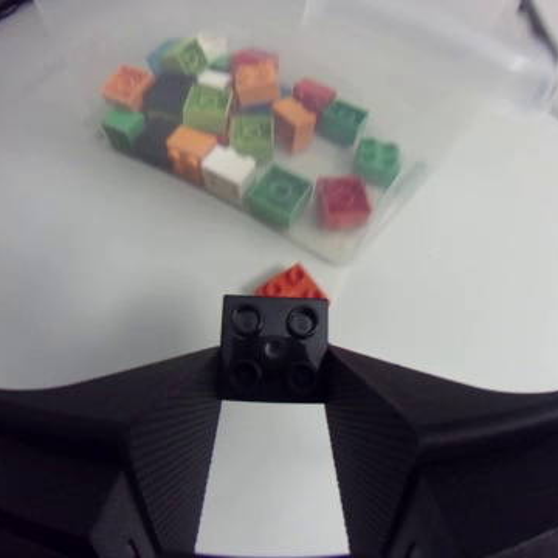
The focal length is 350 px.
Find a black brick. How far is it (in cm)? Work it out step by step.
Position in the image: (278, 337)
Edge pixels: (273, 400), (277, 298)
Size in pixels = sqrt((277 - 273)^2 + (400 - 298)^2) = 102 px
Real size ≈ 2.8 cm
Depth = focal length * real size / size in pixels = 350 * 2.8 / 102 = 9.6 cm
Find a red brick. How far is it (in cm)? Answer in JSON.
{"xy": [292, 282], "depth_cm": 20.2}
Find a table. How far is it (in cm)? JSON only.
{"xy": [28, 295], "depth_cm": 20.3}
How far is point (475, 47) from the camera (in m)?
0.06
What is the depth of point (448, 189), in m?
0.27
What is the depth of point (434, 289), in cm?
22.9
